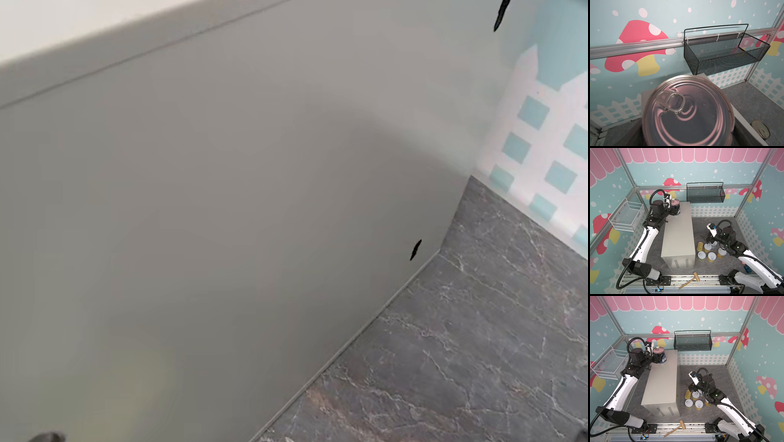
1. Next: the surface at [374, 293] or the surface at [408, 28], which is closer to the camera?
the surface at [408, 28]
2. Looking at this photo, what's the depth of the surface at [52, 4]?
12.4 centimetres
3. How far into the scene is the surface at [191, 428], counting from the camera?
30.1 centimetres
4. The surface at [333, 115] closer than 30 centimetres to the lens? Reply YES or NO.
YES
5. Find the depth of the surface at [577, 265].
55.0 centimetres
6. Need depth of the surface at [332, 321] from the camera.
38.9 centimetres
